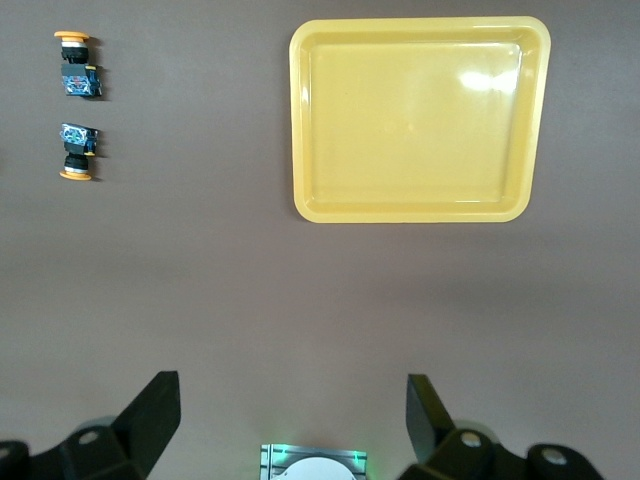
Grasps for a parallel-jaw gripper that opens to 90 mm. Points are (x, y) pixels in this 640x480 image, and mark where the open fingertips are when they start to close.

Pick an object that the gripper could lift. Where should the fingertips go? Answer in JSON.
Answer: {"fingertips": [[59, 65], [111, 67]]}

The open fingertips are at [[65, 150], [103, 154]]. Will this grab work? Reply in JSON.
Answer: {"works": true}

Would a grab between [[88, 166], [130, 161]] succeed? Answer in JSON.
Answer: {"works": false, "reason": "finger_hits_object"}

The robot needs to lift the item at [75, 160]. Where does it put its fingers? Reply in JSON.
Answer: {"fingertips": [[80, 120], [85, 182]]}

